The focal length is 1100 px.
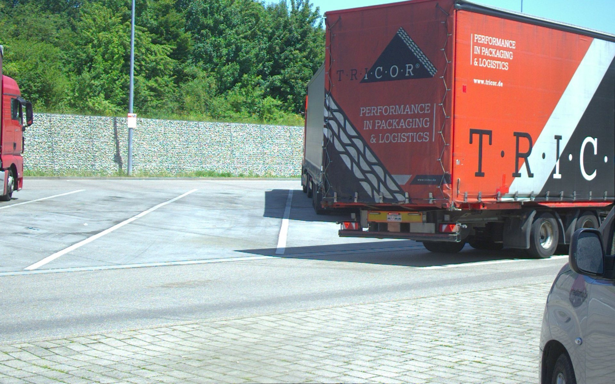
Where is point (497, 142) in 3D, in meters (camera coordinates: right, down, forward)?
(2.98, -0.71, 17.00)

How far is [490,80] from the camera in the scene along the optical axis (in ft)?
55.3

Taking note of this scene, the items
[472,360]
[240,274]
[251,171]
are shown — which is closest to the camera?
[472,360]

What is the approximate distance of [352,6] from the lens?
17387mm

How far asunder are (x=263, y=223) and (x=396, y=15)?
9381 mm

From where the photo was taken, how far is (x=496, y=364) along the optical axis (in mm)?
8009

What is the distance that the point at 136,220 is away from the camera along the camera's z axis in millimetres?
24459

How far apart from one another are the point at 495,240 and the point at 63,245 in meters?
7.36

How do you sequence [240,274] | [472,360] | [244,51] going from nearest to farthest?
[472,360]
[240,274]
[244,51]

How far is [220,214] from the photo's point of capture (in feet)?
90.4

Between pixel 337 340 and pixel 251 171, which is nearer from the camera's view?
pixel 337 340

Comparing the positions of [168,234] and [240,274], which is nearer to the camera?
[240,274]

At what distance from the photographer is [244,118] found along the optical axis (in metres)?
55.4

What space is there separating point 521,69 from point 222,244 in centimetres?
636

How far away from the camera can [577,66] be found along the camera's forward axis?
18.7m

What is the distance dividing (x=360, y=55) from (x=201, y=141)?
34.6 meters

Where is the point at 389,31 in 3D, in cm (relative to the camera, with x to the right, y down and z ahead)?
(129, -240, 1692)

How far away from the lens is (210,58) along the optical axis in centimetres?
5617

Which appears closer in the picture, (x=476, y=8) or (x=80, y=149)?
(x=476, y=8)

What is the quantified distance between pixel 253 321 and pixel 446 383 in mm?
2650

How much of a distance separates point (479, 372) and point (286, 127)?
4803 cm

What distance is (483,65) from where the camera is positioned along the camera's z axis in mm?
16693

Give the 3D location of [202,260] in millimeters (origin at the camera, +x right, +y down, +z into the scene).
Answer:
(-1633, 1155, 17471)
